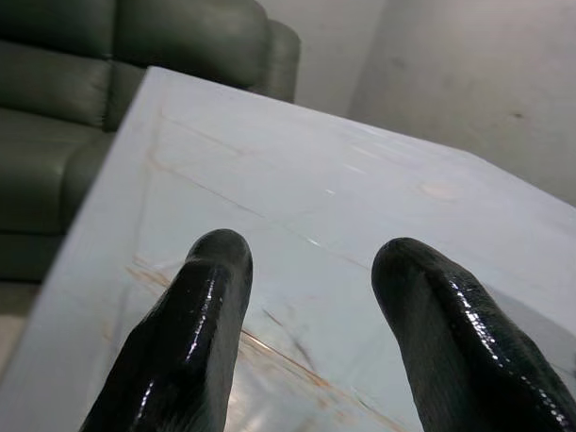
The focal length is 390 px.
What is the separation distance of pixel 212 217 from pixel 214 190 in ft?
0.148

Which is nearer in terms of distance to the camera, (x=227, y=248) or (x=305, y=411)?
(x=227, y=248)

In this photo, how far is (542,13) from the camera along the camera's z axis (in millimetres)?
934

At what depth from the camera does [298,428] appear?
0.133 meters

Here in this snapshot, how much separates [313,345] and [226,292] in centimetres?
11.3

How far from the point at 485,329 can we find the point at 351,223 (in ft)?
0.819

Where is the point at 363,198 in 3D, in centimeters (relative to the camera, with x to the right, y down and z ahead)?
(7.5, -1.7, 37.9)

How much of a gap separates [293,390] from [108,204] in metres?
0.160

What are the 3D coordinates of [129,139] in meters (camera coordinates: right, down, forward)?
(-0.142, -0.069, 0.341)

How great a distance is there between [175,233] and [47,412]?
0.394 ft

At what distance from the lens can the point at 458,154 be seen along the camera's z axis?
84.3 centimetres

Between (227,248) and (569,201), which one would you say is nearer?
(227,248)

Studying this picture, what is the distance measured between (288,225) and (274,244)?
1.27 inches

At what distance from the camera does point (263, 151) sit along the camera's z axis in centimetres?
42.3

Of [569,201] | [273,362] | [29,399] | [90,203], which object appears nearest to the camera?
[29,399]

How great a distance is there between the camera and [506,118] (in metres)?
0.985

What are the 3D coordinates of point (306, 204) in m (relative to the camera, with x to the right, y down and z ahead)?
(0.016, -0.010, 0.321)

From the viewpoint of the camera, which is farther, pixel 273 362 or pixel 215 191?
pixel 215 191

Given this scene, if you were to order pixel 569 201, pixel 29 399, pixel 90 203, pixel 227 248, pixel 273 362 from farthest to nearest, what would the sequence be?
pixel 569 201, pixel 90 203, pixel 273 362, pixel 29 399, pixel 227 248

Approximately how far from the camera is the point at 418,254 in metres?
0.089

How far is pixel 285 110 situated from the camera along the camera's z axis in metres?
0.683

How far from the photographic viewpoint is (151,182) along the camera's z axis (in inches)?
10.80

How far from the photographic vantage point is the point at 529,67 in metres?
0.947
